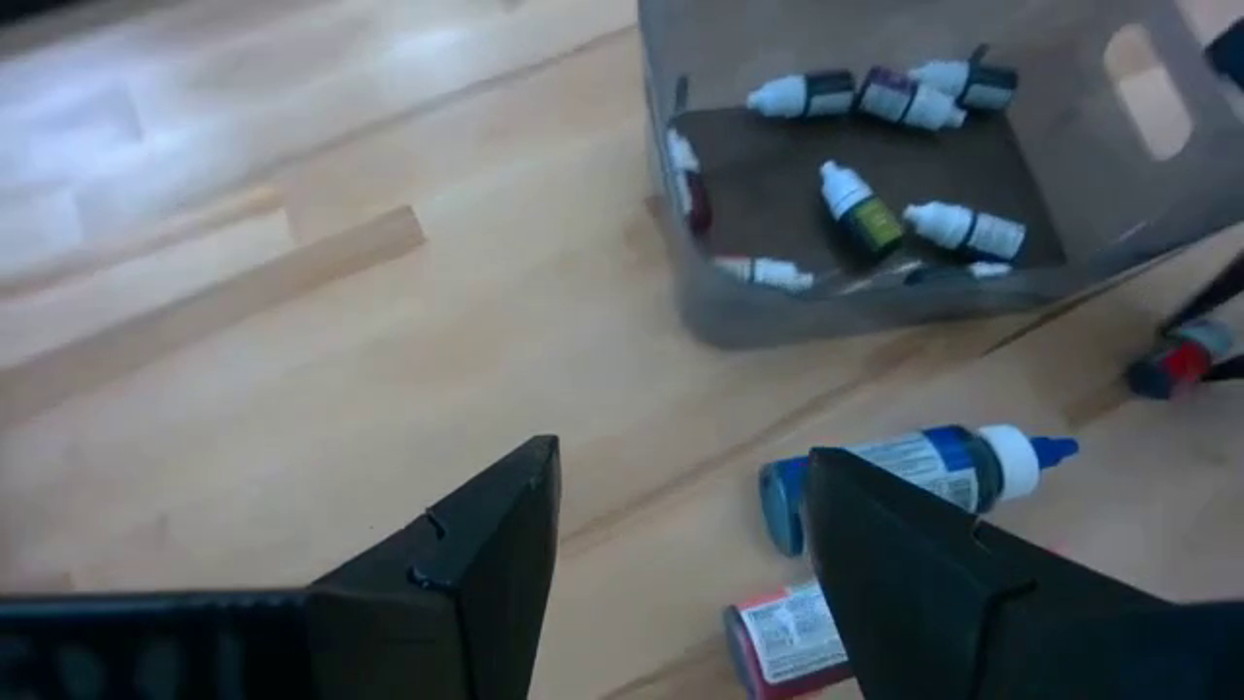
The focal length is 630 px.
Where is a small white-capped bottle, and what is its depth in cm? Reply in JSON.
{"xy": [974, 232], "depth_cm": 25.9}
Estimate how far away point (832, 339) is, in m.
0.266
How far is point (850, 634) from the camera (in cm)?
8.8
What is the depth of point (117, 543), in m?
0.235
